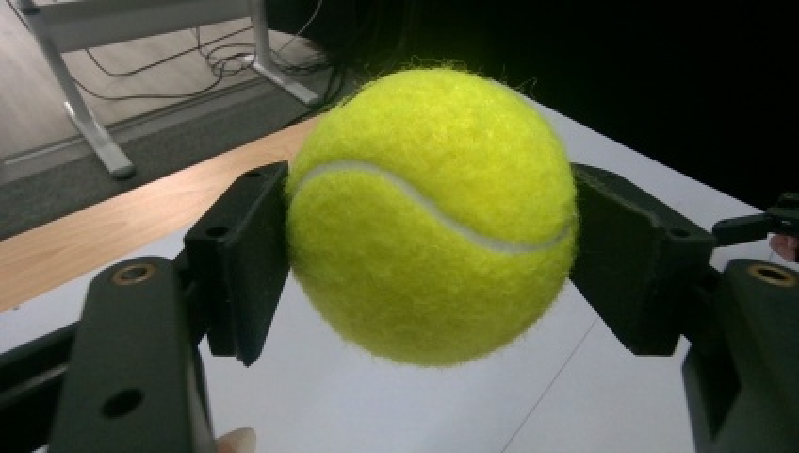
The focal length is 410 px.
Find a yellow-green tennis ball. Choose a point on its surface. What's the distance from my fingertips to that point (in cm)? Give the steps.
Where the fingertips would meet: pixel (417, 208), depth ~ 10.8 cm
Yellow-green tennis ball: pixel (430, 184), depth ~ 7.9 cm
Ahead = object depth - fingertip depth = 7.9 - 10.8 = -2.9 cm
Right of the fingertips ~ 0.1 cm
Down from the fingertips ~ -0.4 cm
Distance = sqrt(ahead**2 + right**2 + down**2) = sqrt((-2.9)**2 + 0.1**2 + (-0.4)**2) = 2.9 cm
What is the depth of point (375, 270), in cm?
8.5
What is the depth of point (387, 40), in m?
1.674
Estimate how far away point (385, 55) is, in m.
1.724
